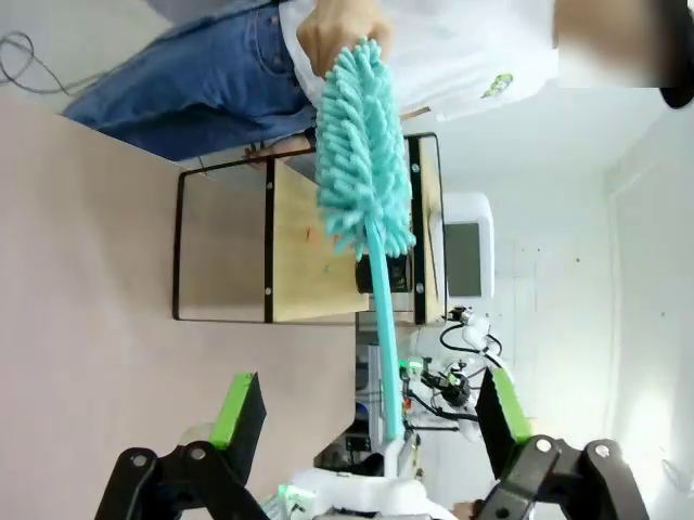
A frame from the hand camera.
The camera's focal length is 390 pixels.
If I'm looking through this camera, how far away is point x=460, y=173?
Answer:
About 363.6 centimeters from the camera.
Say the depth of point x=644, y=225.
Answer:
Close to 241.4 centimeters.
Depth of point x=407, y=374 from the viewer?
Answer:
Approximately 256.1 centimeters.
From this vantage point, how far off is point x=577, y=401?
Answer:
That's 313.0 centimeters.
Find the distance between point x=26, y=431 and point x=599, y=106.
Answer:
About 281.8 centimeters, straight-line.
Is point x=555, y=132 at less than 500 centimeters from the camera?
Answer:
Yep
